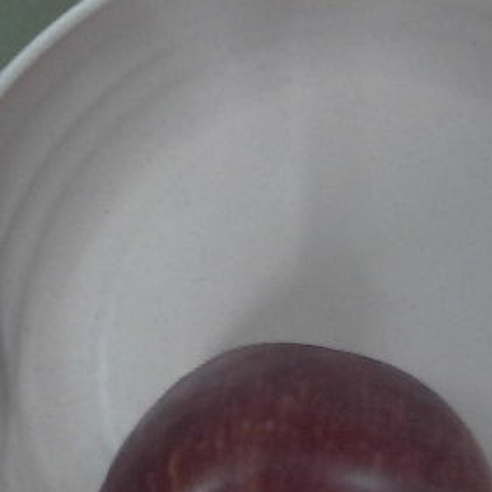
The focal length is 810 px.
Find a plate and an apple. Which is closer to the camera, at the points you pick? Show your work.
Plate: pixel (431, 142), depth ≈ 18.3 cm
Apple: pixel (286, 454), depth ≈ 14.6 cm
Compare the depths: 14.6 < 18.3
Closer to the camera: apple
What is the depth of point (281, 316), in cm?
18.8
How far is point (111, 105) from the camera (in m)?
0.179
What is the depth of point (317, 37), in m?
0.179
